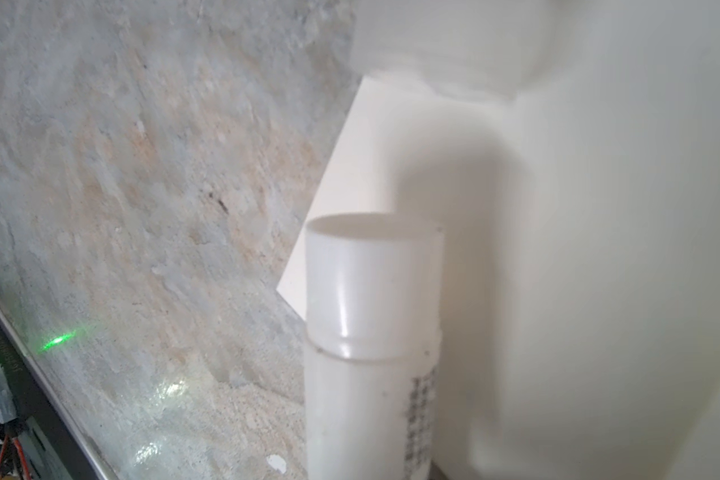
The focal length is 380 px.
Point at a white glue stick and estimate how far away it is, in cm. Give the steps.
Pixel: (377, 449)
Endpoints: (306, 406), (434, 406)
Apparent span = 434 - 306 = 128 px
True span ~ 2.3 cm
Distance from the camera = focal length * true span / apparent span = 380 * 2.3 / 128 = 6.8 cm
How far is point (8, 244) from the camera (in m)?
0.211
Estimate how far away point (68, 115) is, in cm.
14.6
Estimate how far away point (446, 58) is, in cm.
7.1
